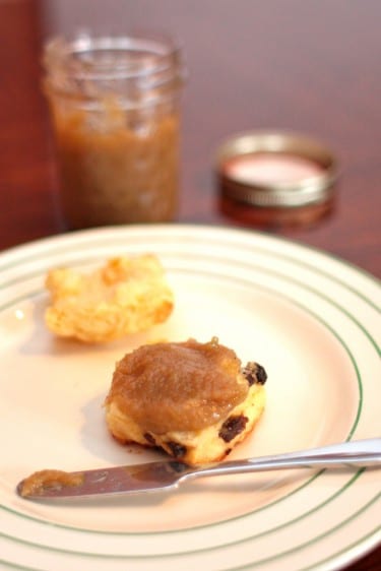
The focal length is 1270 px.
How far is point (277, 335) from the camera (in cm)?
56.6
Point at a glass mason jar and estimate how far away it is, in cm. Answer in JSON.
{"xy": [115, 127], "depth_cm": 63.4}
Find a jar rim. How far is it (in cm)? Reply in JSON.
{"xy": [113, 56], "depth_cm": 69.7}
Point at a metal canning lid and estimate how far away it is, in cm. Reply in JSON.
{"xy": [276, 170], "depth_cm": 70.3}
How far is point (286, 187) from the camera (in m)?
0.673
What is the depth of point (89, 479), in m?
0.486
